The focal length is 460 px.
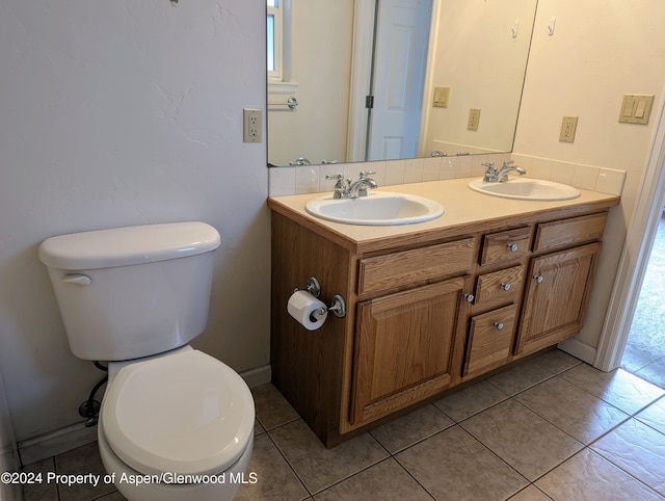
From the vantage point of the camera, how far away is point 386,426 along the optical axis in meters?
1.73

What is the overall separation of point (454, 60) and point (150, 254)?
5.29ft

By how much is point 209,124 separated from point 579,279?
169 centimetres

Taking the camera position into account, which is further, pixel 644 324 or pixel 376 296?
pixel 644 324

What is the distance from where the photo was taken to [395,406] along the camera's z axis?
1590mm

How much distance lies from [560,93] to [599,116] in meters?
0.22

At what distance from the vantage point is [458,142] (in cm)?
220

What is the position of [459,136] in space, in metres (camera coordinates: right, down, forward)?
(0.61, -0.55, 2.20)

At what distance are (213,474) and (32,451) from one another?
2.91 ft

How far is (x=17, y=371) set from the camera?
4.54ft

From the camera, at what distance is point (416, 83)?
6.51 feet

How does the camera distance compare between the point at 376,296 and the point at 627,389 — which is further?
the point at 627,389

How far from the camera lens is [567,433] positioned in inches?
68.1

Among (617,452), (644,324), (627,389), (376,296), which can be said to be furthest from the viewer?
(644,324)

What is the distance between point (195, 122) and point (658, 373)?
91.5 inches

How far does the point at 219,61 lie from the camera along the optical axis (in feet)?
4.71

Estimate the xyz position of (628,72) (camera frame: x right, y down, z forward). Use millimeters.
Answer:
(1221, -736, 1880)

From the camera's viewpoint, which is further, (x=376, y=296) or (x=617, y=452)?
(x=617, y=452)

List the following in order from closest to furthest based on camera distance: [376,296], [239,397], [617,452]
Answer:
1. [239,397]
2. [376,296]
3. [617,452]

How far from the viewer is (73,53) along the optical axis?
4.03 feet

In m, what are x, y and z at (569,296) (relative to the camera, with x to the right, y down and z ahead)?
(1.07, 0.21, 2.04)

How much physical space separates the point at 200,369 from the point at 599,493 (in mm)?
1334

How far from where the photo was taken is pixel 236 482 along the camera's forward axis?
1.04 metres
